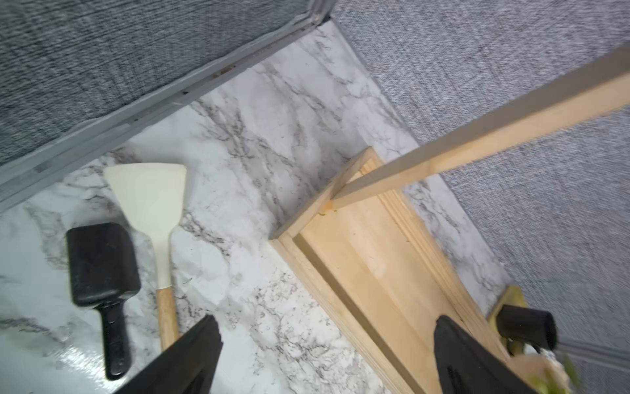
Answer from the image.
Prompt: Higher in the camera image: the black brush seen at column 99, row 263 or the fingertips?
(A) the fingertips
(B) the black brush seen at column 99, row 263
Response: (B) the black brush seen at column 99, row 263

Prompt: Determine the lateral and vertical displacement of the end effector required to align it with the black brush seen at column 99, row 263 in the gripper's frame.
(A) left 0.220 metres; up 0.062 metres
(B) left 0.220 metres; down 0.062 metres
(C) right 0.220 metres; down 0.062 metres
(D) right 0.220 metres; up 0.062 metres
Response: (B) left 0.220 metres; down 0.062 metres

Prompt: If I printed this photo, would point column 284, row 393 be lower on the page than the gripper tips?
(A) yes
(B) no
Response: (A) yes

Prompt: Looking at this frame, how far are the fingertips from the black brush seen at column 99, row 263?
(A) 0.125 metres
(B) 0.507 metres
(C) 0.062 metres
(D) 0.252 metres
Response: (D) 0.252 metres

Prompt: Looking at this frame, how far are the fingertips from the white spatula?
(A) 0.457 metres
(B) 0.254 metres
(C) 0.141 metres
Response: (B) 0.254 metres

